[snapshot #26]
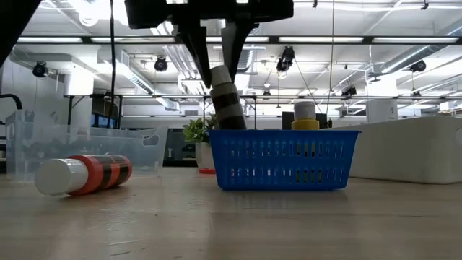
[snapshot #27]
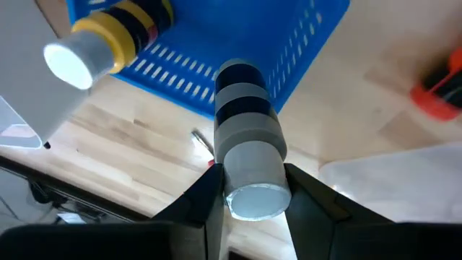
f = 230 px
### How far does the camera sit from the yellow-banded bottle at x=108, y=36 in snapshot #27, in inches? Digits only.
5.0

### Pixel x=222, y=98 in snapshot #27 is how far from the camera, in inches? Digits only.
4.8

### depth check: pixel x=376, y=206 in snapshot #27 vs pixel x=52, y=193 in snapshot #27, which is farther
pixel x=52, y=193 in snapshot #27

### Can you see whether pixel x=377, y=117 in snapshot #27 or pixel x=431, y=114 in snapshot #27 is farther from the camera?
pixel x=377, y=117 in snapshot #27

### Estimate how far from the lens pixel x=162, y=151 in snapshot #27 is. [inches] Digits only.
12.7

